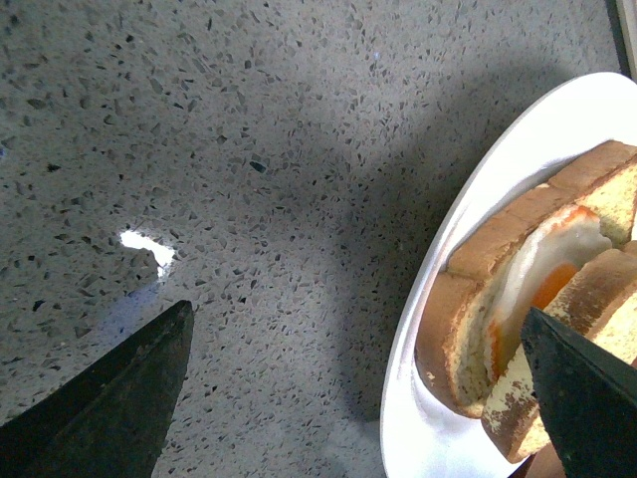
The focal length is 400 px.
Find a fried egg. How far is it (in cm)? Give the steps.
Location: (542, 274)
Opposite edges: (482, 343), (594, 213)
Apparent span = √((594 - 482)² + (343 - 213)²) = 172 px
Actual span ≈ 7.8 cm
Depth = focal length · actual span / apparent span = 400 · 7.8 / 172 = 18.1 cm
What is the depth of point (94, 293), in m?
0.099
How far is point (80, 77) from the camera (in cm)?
8.4
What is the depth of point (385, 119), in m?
0.137
